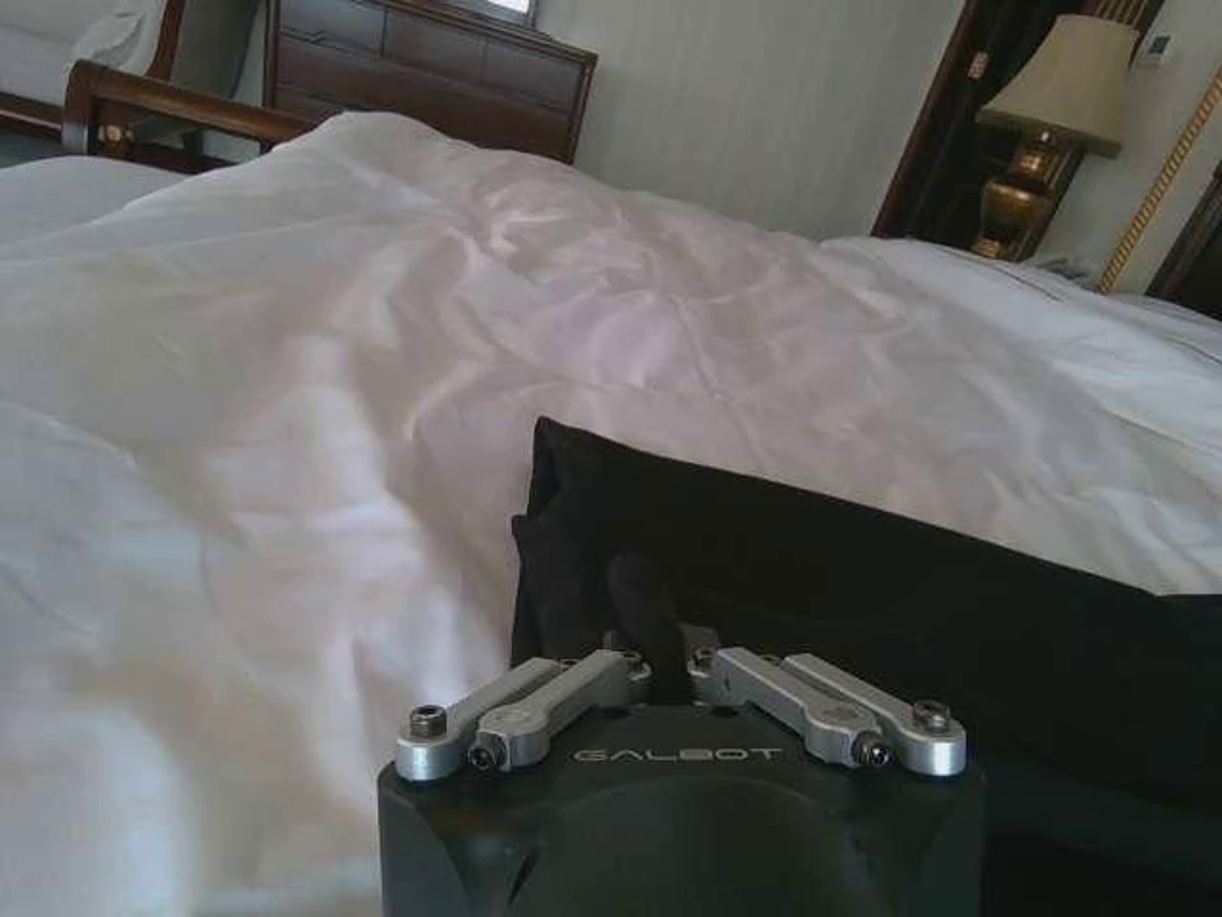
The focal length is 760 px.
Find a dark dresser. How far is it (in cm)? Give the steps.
Location: (493, 85)
Opposite edges: (267, 42), (587, 96)
Apparent size = √((587 - 267)² + (96 - 42)²) = 325 px
Physical size ≈ 113.3 cm
Depth = focal length · physical size / apparent size = 760 · 113.3 / 325 = 264.9 cm
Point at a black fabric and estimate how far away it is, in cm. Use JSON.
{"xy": [1079, 677], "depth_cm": 35.8}
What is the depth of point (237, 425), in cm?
34.9
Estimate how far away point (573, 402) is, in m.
0.480
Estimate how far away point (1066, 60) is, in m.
2.163
